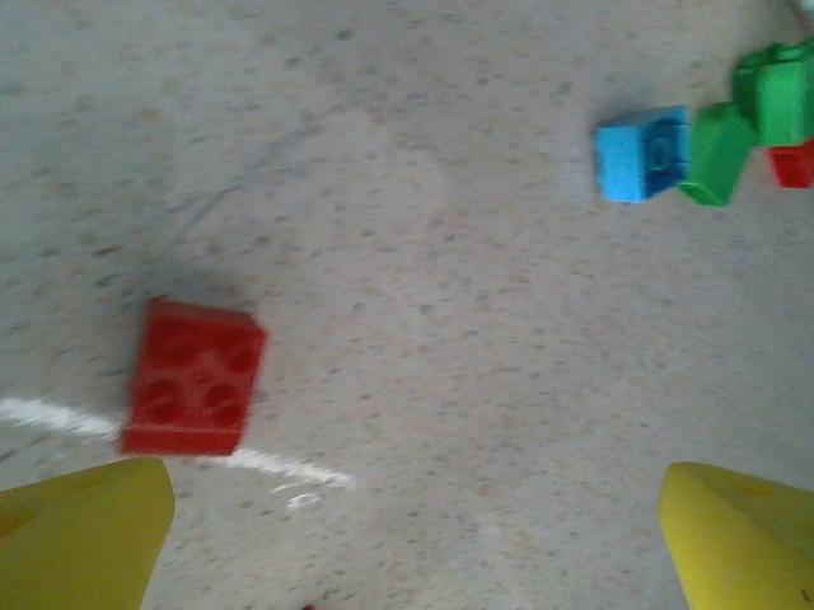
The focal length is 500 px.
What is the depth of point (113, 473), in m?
0.082
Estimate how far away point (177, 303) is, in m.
0.143
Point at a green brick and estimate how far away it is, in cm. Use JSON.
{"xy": [721, 139], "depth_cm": 23.0}
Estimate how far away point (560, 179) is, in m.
0.207
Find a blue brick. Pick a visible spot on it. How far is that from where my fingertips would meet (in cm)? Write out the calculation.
Where the fingertips would meet: pixel (413, 486), depth ~ 9.3 cm
Blue brick: pixel (642, 149), depth ~ 19.7 cm
Forward = object depth - fingertip depth = 19.7 - 9.3 = 10.4 cm
Right of the fingertips ~ 9.3 cm
Down from the fingertips ~ -9.6 cm
Distance = sqrt(forward**2 + right**2 + down**2) = sqrt(10.4**2 + 9.3**2 + (-9.6)**2) = 16.9 cm
